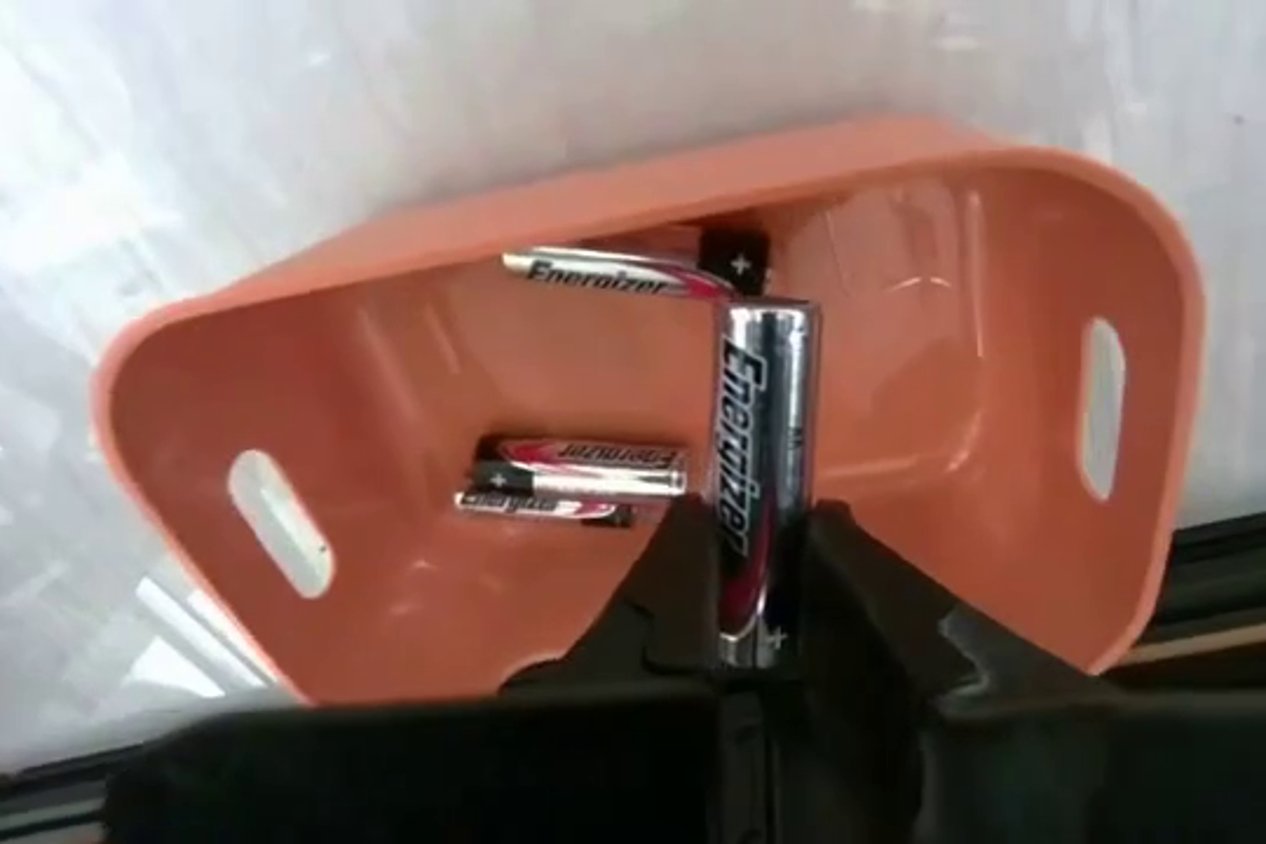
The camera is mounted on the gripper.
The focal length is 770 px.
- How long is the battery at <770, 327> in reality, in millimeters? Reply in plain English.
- around 48 millimetres
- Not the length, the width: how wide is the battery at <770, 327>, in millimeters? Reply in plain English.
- Maybe 13 millimetres.
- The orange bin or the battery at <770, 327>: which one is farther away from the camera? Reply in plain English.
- The orange bin is further away.
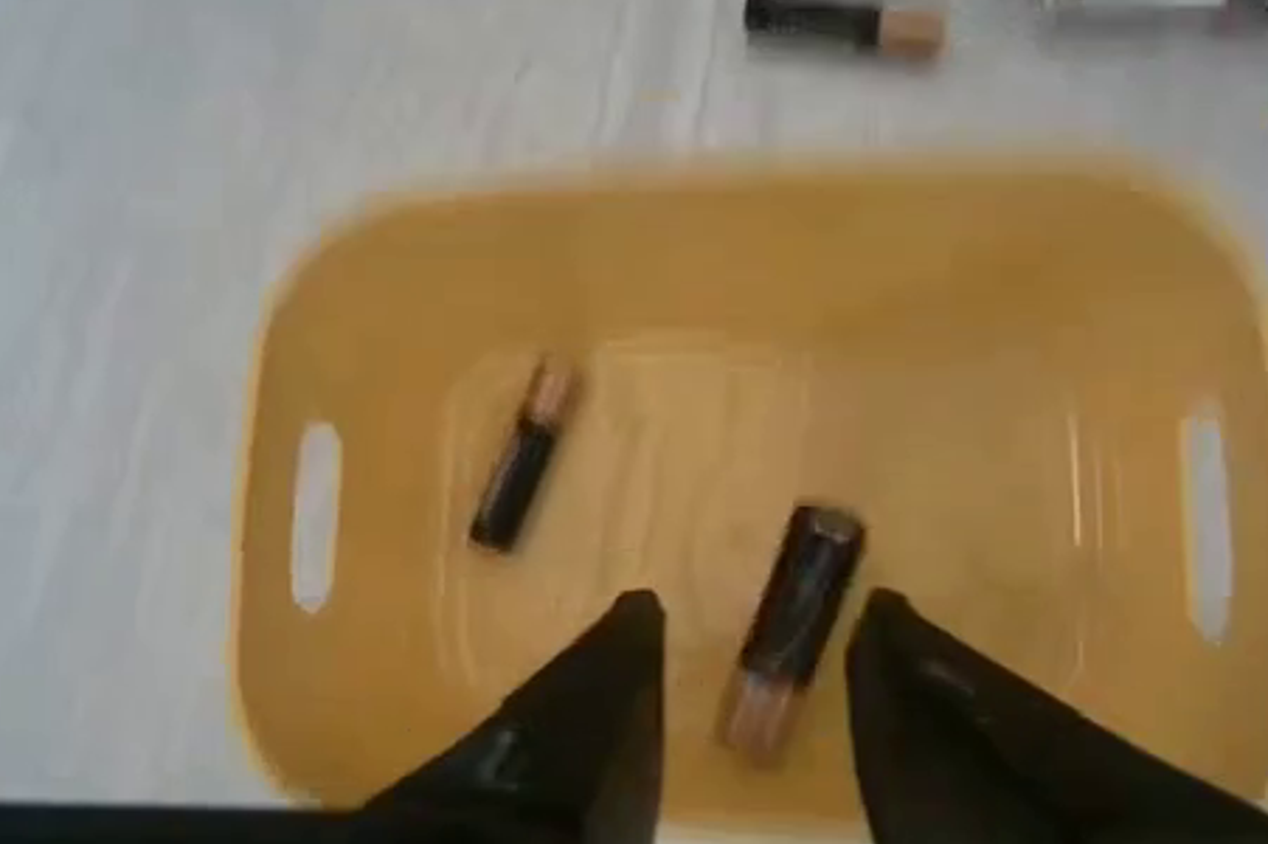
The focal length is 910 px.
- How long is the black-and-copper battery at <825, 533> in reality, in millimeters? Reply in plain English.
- around 49 millimetres
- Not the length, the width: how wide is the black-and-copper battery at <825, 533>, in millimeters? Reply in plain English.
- Maybe 14 millimetres.
